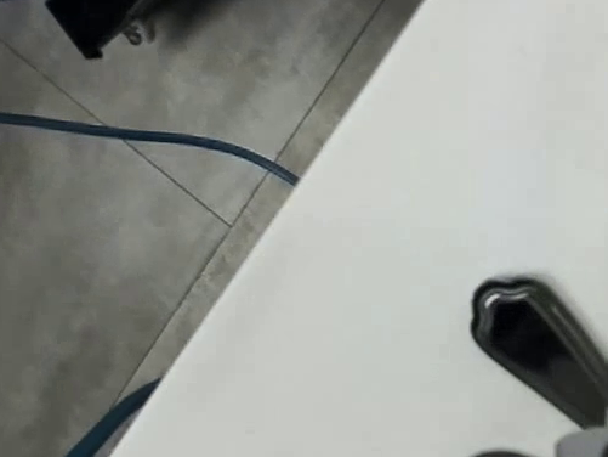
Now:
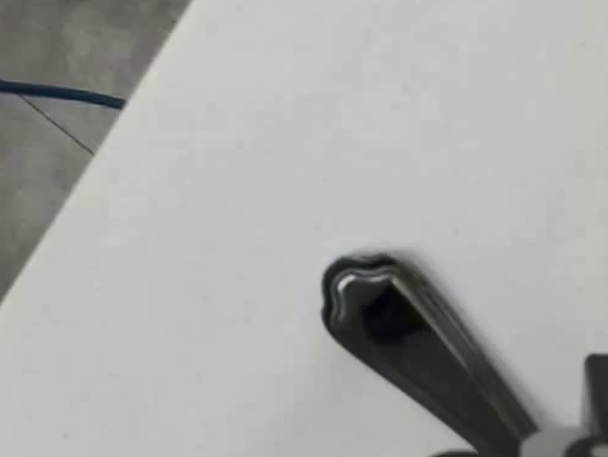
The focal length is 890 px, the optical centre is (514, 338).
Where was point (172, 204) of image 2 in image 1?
[349, 238]
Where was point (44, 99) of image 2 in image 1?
[145, 142]
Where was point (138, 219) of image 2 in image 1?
[320, 250]
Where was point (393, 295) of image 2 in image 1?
[528, 311]
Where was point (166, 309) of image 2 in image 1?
[339, 324]
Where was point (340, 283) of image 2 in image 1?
[486, 301]
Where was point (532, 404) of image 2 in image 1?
out of view
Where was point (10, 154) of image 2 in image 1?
[112, 195]
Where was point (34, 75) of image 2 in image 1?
[136, 121]
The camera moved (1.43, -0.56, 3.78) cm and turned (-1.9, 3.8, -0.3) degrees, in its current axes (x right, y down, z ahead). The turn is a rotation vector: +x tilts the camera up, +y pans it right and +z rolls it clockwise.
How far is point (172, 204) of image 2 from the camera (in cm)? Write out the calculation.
In image 1: (349, 238)
Lens distortion: small
Corrected for the turn = (349, 238) rotated by (1.9, -3.8, 0.3) degrees = (287, 205)
Disparity in x = 287 − 172 = 115 px
Pixels from centre = 287 − 514 = -227 px
Depth = (focal length × move right − pixels from centre × move ahead) / disparity = (890 × 1.43 − (-227) × 3.78) / 115 = (1272.7 − (-858.06)) / 115 = 2130.76 / 115 = 18.5 cm
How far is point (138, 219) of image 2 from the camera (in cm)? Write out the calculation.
In image 1: (320, 250)
Lens distortion: small
Corrected for the turn = (320, 250) rotated by (1.9, -3.8, 0.3) degrees = (257, 217)
Disparity in x = 257 − 138 = 119 px
Pixels from centre = 257 − 514 = -257 px
Depth = (focal length × move right − pixels from centre × move ahead) / disparity = (890 × 1.43 − (-257) × 3.78) / 119 = (1272.7 − (-971.46)) / 119 = 2244.16 / 119 = 18.9 cm
